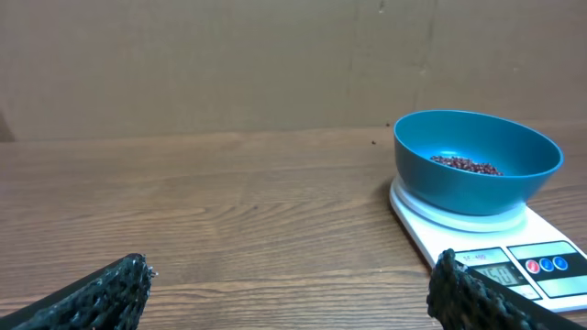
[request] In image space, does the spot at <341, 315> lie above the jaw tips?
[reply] no
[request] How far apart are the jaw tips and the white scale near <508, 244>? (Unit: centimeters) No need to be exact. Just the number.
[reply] 30
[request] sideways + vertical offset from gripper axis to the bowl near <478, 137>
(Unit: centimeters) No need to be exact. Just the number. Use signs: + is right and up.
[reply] (+25, -7)
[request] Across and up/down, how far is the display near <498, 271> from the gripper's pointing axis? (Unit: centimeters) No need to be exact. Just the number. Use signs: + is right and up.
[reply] (+19, -14)
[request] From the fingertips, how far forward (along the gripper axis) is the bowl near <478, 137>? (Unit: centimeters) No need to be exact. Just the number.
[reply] 30
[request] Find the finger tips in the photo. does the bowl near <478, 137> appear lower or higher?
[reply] higher
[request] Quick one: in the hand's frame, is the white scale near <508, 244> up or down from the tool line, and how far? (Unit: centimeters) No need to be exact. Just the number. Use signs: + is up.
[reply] -13
